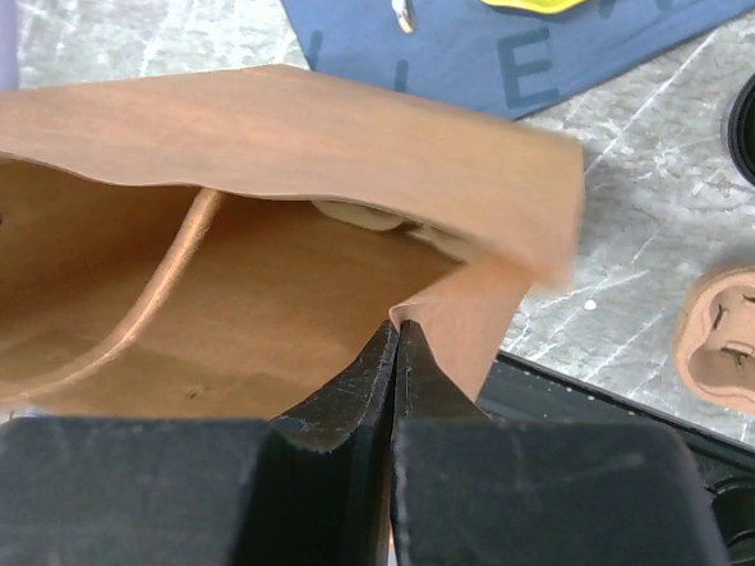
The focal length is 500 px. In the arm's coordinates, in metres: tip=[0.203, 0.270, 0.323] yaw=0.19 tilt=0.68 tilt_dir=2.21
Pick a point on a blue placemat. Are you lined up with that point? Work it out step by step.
Blue placemat: at (475, 56)
Going straight down, the gripper lands at: (536, 200)
Offset right in the image ≈ -0.055 m
Offset up in the image ≈ 0.116 m
Image right, in the arm's axes = (cos(yaw), sin(yaw)) = (cos(0.19), sin(0.19)) = (0.982, 0.189)
Image up, in the arm's axes = (-sin(yaw), cos(yaw)) = (-0.189, 0.982)
Move = offset right · image right + offset up · image up = -0.055 · (0.982, 0.189) + 0.116 · (-0.189, 0.982) = (-0.076, 0.104) m
Goal = tip + move = (0.203, 0.270) + (-0.076, 0.104) = (0.127, 0.374) m
Distance to move = √((-0.076)² + 0.104²) = 0.129 m
Lined up (within 0.02 m)? 0.129 ≥ 0.02, so no
